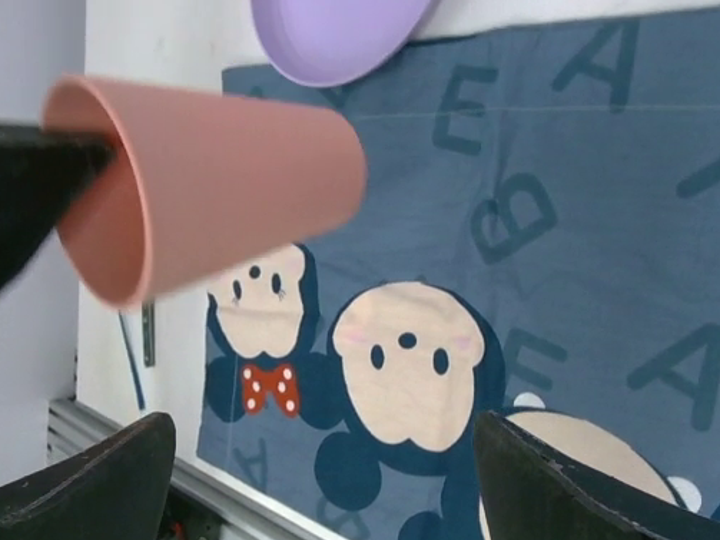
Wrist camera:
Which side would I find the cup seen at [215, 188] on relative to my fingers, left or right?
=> left
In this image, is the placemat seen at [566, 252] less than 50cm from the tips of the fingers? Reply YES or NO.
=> YES
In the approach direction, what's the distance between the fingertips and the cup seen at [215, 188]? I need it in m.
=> 0.10m
